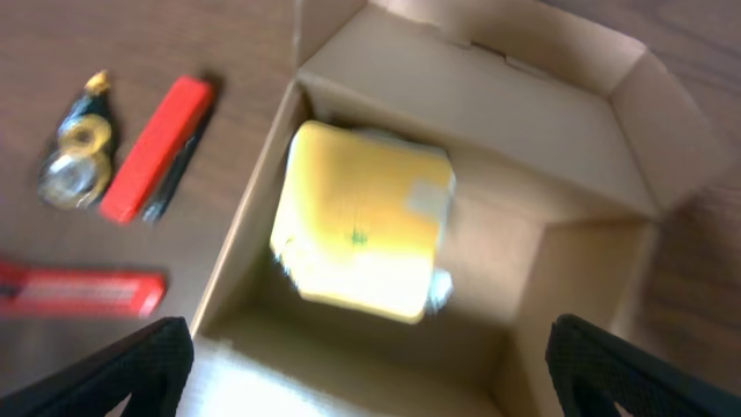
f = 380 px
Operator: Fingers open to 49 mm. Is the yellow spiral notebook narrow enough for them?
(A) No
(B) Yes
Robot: A
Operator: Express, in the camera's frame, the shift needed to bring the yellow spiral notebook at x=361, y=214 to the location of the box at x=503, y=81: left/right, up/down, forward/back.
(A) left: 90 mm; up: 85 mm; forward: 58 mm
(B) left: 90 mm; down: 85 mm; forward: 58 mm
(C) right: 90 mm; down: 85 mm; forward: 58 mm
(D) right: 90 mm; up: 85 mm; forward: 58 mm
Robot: D
